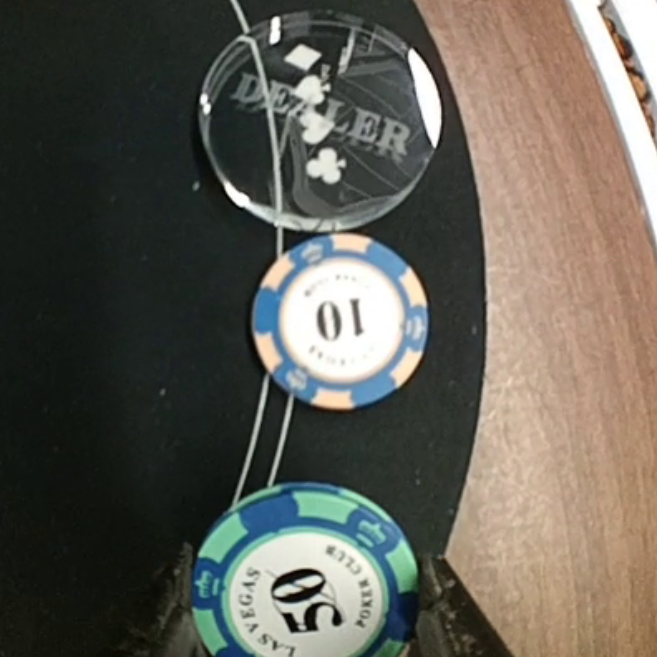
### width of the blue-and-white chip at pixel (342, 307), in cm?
Around 4.0 centimetres.

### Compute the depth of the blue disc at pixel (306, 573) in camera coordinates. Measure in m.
Around 0.082 metres.

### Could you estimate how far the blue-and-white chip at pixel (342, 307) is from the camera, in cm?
Around 12.6 centimetres.

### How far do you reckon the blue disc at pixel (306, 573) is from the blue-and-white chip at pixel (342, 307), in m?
Around 0.061 metres.

